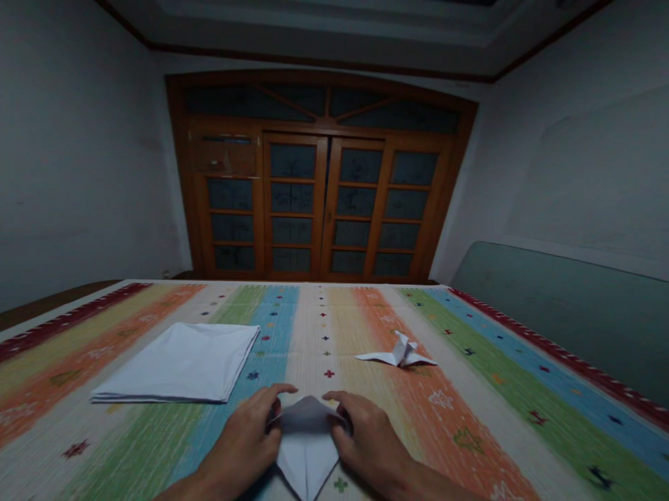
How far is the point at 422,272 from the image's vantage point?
2.585 metres

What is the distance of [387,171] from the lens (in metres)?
2.008

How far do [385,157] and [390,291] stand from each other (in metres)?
1.724

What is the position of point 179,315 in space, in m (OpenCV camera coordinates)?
(-0.444, 0.246, 0.609)

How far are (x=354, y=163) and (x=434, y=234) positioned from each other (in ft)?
4.266

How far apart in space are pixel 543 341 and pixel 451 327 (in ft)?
0.833

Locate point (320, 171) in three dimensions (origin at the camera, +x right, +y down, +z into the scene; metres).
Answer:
(-0.130, -0.982, 2.043)

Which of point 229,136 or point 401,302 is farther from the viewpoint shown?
point 229,136

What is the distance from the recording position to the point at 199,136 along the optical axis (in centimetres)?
177.2

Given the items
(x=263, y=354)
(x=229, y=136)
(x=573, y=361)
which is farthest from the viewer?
(x=229, y=136)

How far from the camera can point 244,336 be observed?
1.675 feet

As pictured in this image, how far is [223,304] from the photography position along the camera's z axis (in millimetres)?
691

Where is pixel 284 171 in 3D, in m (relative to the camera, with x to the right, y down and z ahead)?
(-0.449, -0.949, 1.958)

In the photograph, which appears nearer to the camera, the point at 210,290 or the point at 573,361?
the point at 573,361

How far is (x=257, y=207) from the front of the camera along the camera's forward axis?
217.8 centimetres

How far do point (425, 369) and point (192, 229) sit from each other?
8.354ft

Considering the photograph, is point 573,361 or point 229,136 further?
point 229,136

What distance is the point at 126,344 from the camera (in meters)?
0.482

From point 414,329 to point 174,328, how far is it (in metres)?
0.635

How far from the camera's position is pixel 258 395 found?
1.035 feet

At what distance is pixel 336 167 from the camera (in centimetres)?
200.1

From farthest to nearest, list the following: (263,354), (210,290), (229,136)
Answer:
(229,136), (210,290), (263,354)

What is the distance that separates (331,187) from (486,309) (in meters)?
1.805
